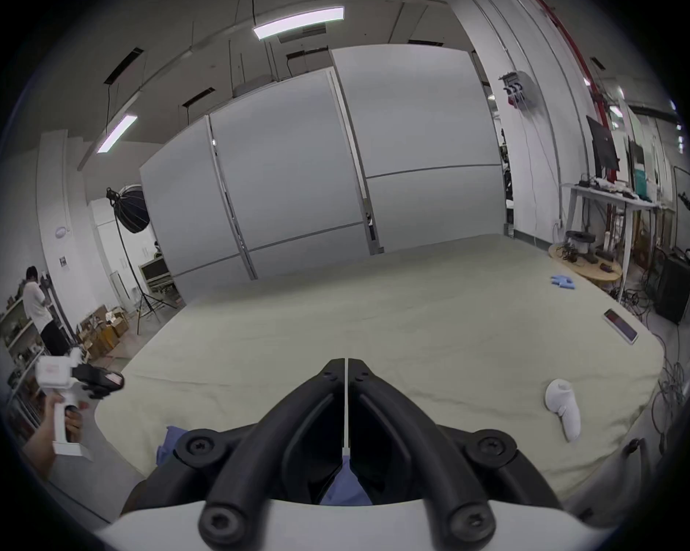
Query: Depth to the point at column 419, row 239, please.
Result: Roughly 148.8 cm from the viewpoint.
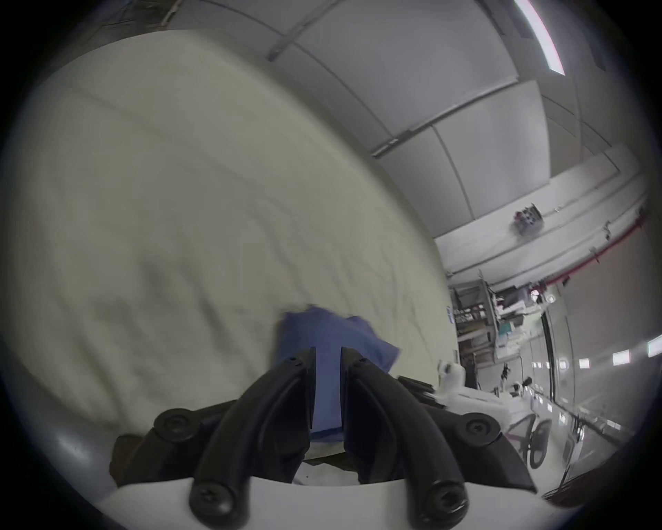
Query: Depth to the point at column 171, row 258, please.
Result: Roughly 18.0 cm from the viewpoint.
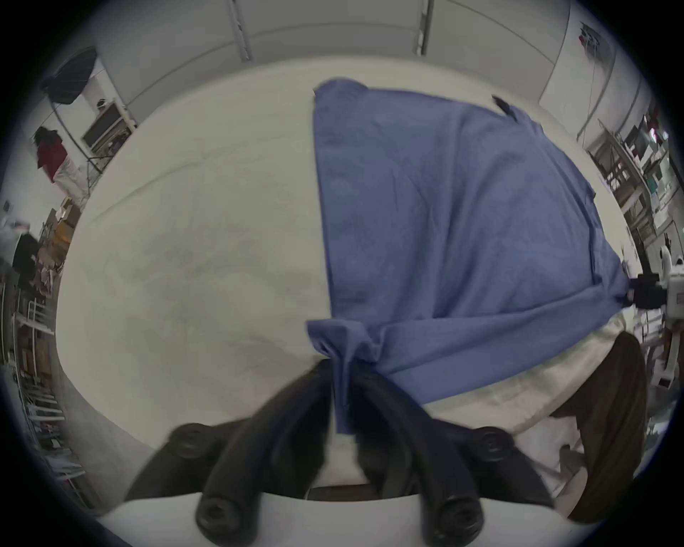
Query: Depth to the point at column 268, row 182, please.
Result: Roughly 16.5 cm from the viewpoint.
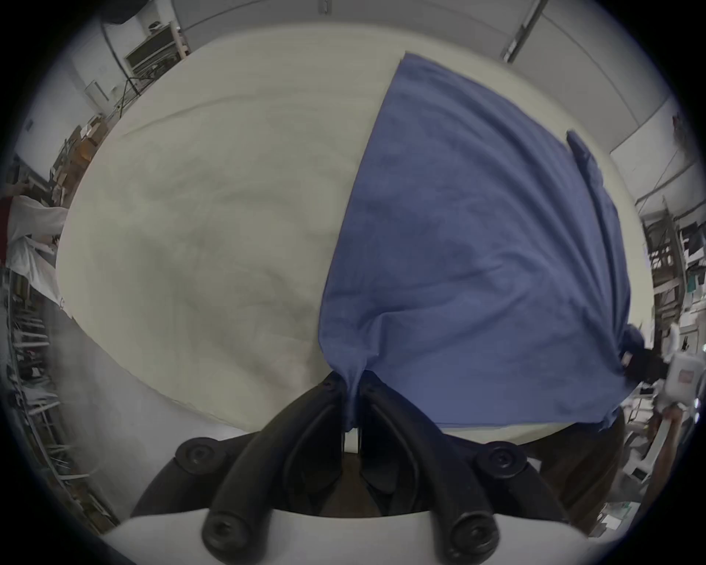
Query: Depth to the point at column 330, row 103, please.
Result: Roughly 14.7 cm from the viewpoint.
